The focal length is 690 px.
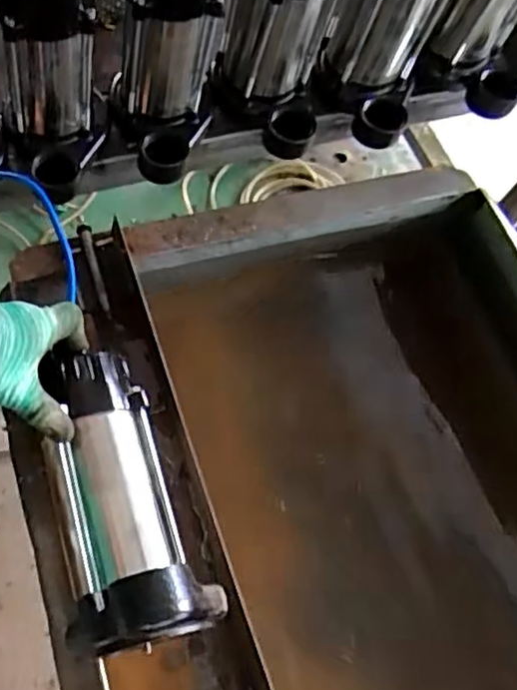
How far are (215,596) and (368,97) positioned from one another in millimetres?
602

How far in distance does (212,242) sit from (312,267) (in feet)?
0.573

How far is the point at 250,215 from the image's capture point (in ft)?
2.575

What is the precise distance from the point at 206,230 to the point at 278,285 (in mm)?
163

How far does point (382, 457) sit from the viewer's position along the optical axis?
862 millimetres

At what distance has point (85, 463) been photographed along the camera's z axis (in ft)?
1.785

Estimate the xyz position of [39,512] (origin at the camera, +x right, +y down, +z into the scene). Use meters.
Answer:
(-0.200, 0.150, 0.600)

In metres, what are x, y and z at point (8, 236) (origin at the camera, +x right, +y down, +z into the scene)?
(-0.589, -0.255, 1.522)

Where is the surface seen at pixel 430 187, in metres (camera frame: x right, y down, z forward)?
(0.186, -0.185, 0.862)

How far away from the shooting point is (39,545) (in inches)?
23.28

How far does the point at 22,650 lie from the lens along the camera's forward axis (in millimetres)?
1215

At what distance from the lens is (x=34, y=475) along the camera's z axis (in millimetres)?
611

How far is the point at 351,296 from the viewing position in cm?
90.4

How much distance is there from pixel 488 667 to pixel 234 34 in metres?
0.701

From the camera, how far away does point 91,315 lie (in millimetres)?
681

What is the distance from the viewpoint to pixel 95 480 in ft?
1.773

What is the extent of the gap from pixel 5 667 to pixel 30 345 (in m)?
0.933
